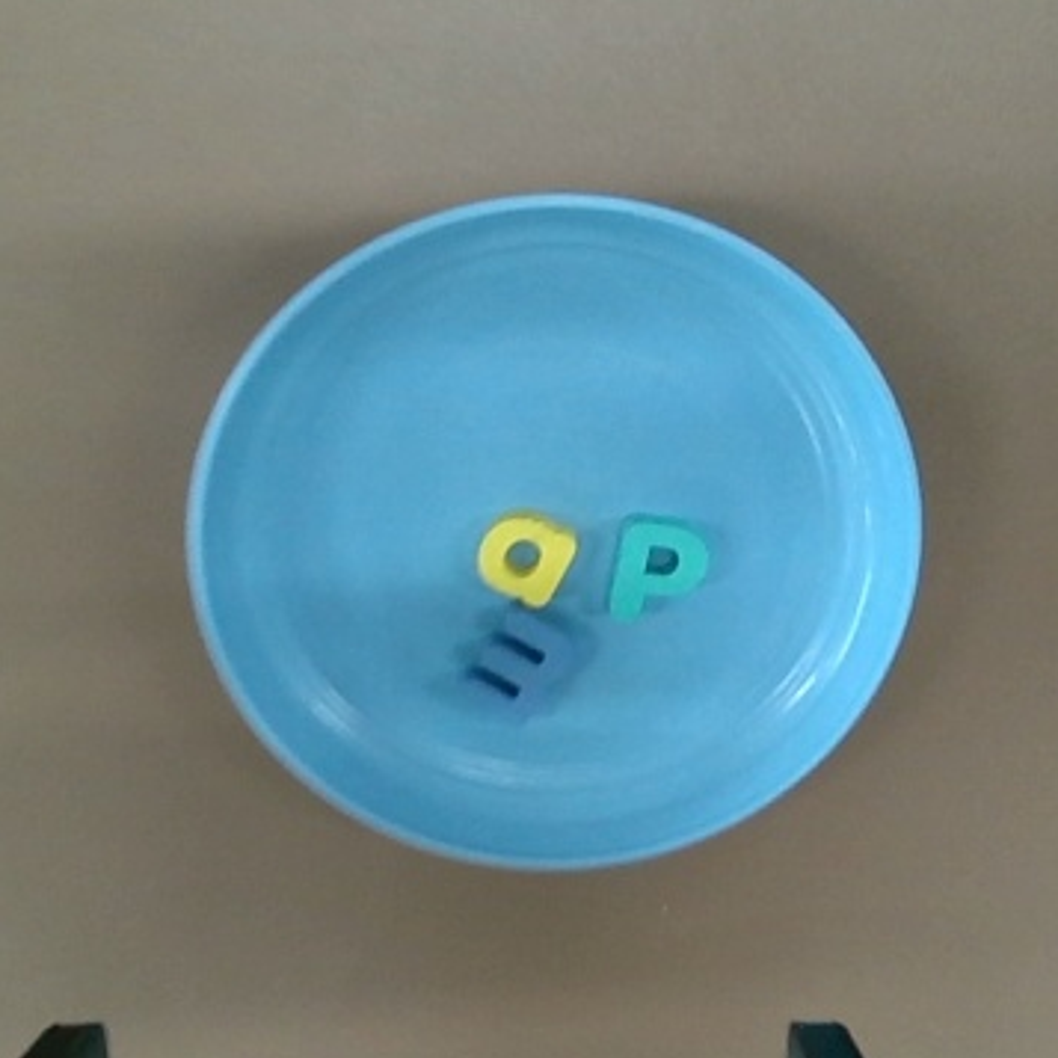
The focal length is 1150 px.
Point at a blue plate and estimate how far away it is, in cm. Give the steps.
Pixel: (585, 363)
Edge pixels: (188, 531), (920, 531)
Apparent size = 920 - 188 = 732 px
Physical size ≈ 19.6 cm
Depth = focal length × physical size / apparent size = 1150 × 19.6 / 732 = 30.8 cm
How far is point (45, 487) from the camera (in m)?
0.329
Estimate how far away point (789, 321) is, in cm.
29.3
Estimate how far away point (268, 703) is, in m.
0.332
